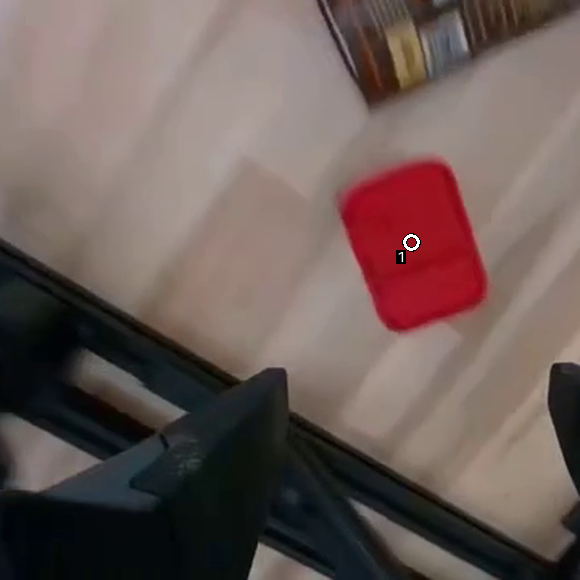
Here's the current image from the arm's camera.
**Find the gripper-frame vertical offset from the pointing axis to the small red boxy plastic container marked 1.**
Up by 0.4 centimeters.

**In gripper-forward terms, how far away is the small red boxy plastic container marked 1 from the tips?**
About 10.6 centimeters.

